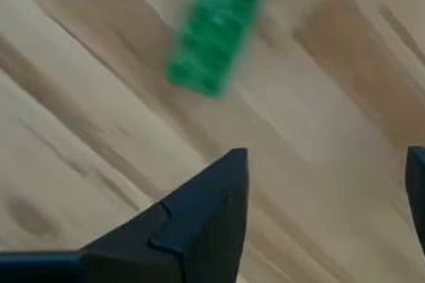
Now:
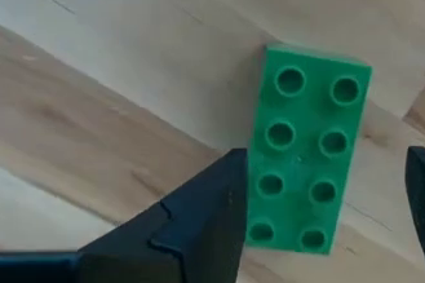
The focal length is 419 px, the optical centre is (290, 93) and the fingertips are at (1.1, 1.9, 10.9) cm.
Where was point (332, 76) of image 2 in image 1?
out of view
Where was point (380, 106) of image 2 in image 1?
[274, 20]
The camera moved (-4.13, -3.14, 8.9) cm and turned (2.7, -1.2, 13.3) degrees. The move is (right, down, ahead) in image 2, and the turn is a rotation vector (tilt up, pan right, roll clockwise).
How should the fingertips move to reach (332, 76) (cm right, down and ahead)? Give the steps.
In image 1: out of view, so can't triangulate
Estimated depth ≈ 12.2 cm
Right of the camera = (x - centre x) · depth / focal length = (332 - 290) · 12.2 / 419 = 1.2 cm
Down from the camera = (y - centre y) · depth / focal length = (76 - 93) · 12.2 / 419 = -0.5 cm
From the fingertips = (right, down, depth) - fingertips = (1.2, -0.5, 12.2) - (1.1, 1.9, 10.9) = (0.1, -2.4, 1.3) cm
Would closing now pinch that exact spot? no
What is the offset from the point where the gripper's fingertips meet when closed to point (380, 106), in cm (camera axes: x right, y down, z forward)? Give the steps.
In image 1: (274, 20)
Lens distortion: small
With the camera's turn undone = (274, 20) rotated by (-2.7, 1.2, -13.3) degrees = (269, 45)
Shift in x = 269 - 380 = -111 px
Pixels from centre = 269 - 290 = -21 px
Depth = (focal length · move right - pixels from centre · move ahead) / shift = (419 · (-4.13) - (-21) · 8.9) / (-111) = (-1730.47 - (-186.9)) / (-111) = -1543.57 / (-111) = 13.9 cm
Right of the camera = (x - centre x) · depth / focal length = (380 - 290) · 13.9 / 419 = 3.0 cm
Down from the camera = (y - centre y) · depth / focal length = (106 - 93) · 13.9 / 419 = 0.4 cm
From the fingertips = (right, down, depth) - fingertips = (3.0, 0.4, 13.9) - (1.1, 1.9, 10.9) = (1.9, -1.5, 3.0) cm
Would closing now pinch that exact spot? no
